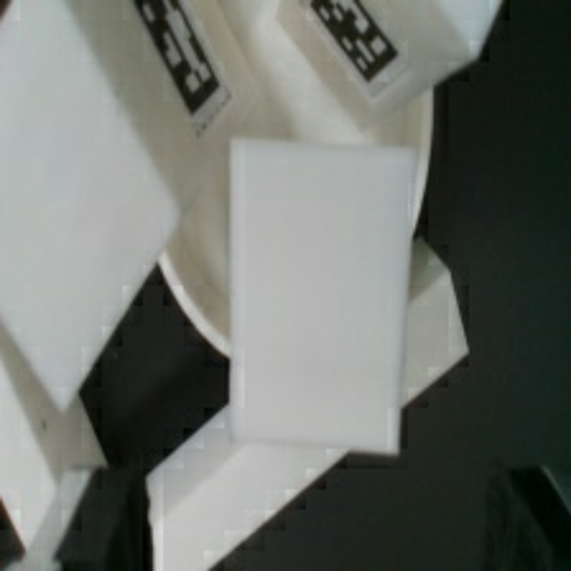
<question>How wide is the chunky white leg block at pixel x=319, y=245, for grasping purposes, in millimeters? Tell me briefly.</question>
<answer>For the chunky white leg block at pixel x=319, y=245, the width is 33 mm.</answer>
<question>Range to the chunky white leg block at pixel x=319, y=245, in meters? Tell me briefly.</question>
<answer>The chunky white leg block at pixel x=319, y=245 is at a depth of 0.077 m.</answer>
